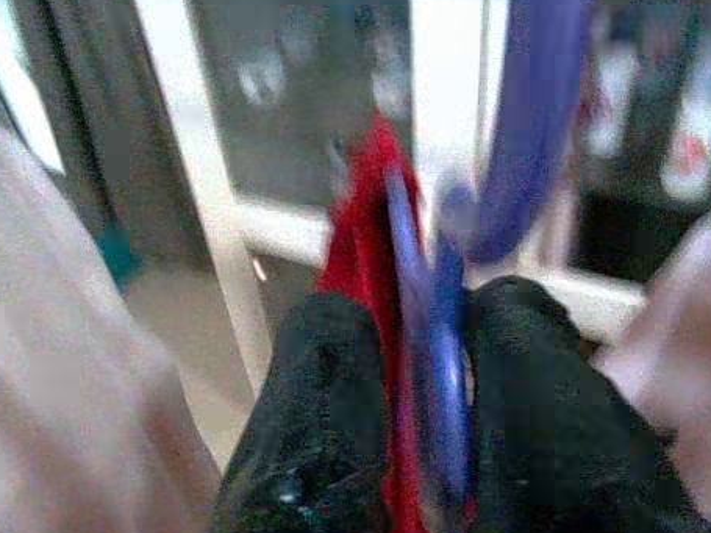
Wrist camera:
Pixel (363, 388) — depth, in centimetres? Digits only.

7.4

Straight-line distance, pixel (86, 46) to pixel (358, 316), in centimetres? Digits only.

114.3

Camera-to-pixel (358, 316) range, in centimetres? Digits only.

8.4

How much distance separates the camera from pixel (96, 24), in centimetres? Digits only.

105.2

